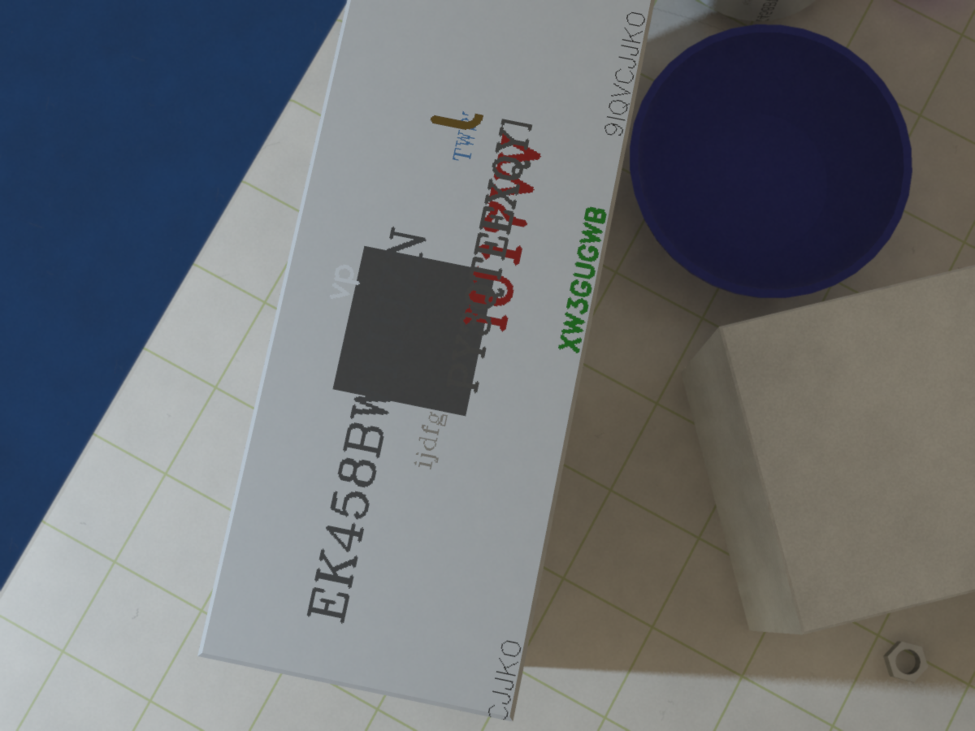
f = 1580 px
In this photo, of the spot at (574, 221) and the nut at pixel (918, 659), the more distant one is the nut at pixel (918, 659).
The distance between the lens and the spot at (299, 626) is 0.28 meters.
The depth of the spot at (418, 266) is 0.29 meters.
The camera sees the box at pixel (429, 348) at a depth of 0.29 meters.
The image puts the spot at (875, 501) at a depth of 0.48 meters.
